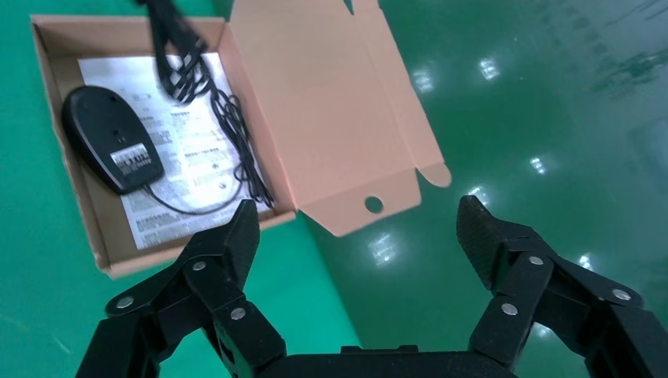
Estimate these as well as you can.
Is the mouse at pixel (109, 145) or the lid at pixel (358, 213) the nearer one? the mouse
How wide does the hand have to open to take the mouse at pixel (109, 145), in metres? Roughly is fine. 0.06 metres
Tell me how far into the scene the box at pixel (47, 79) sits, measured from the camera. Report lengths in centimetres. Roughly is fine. 32 centimetres
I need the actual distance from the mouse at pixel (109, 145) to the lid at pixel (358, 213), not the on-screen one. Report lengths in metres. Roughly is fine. 0.26 metres
